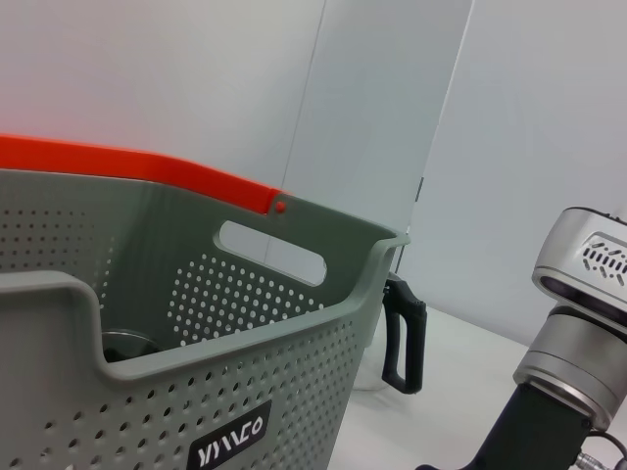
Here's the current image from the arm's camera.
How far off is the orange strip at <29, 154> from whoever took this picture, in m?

Maybe 0.425 metres.

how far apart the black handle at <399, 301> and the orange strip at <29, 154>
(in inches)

About 13.7 inches, straight-line.

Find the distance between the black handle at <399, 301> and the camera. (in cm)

It's about 58.3 centimetres away.

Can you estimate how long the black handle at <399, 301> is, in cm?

Somewhere around 10.9 centimetres.

